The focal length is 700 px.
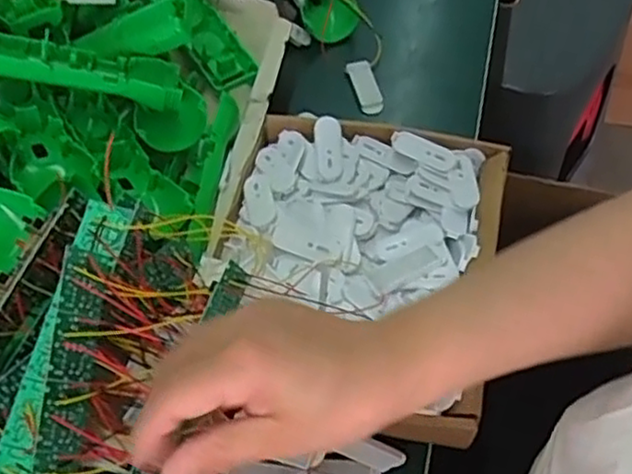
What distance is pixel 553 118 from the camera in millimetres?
978

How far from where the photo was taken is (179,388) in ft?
0.934

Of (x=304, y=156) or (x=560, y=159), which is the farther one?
(x=560, y=159)

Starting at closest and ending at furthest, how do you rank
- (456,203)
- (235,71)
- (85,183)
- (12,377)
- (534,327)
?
1. (534,327)
2. (12,377)
3. (85,183)
4. (456,203)
5. (235,71)

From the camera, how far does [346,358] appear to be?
11.62 inches

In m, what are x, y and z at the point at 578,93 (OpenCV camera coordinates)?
(0.350, -0.191, 0.934)

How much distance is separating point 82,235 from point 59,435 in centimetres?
10.7

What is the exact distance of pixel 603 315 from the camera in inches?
12.45

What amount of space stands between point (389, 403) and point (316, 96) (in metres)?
0.381

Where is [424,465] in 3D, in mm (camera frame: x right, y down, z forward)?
(71, 148, 446)

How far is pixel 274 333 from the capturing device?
29.2 centimetres

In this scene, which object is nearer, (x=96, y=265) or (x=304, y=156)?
(x=96, y=265)

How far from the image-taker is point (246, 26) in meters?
0.593

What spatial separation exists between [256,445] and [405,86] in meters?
0.389

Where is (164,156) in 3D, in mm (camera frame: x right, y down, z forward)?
(-107, -57, 510)

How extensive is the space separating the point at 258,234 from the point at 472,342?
7.76 inches

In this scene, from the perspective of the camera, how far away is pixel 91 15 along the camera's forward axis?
55.1 centimetres

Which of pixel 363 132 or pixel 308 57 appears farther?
pixel 308 57

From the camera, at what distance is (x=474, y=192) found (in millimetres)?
485

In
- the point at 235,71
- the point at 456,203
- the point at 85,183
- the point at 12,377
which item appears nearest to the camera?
the point at 12,377

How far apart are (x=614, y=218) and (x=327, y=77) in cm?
34.9

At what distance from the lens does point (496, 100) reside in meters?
0.953

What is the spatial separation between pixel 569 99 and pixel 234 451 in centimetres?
80.0
